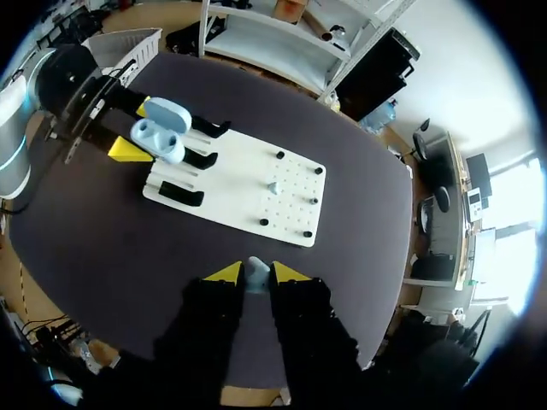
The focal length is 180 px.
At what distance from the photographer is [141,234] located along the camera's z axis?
0.23 meters

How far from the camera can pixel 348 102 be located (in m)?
1.37

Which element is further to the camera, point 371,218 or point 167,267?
point 371,218

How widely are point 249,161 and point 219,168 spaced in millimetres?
53

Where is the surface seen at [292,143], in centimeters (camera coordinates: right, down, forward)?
(5.8, -11.0, 33.9)

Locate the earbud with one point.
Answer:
(257, 273)

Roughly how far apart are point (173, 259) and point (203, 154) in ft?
0.57

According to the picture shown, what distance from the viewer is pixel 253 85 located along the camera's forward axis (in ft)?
1.13

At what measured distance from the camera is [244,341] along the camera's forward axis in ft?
0.79

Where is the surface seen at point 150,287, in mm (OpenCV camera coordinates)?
(-176, 139, 219)

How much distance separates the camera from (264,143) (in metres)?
0.31

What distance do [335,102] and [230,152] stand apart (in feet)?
4.65

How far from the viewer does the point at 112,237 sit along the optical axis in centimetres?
21.3

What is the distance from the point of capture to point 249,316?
0.834 ft

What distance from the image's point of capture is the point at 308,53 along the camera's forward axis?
4.356 feet

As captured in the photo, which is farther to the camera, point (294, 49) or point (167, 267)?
point (294, 49)

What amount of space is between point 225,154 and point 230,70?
0.759ft

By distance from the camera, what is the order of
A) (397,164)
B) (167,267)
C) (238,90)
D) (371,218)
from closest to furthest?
(167,267) → (238,90) → (371,218) → (397,164)
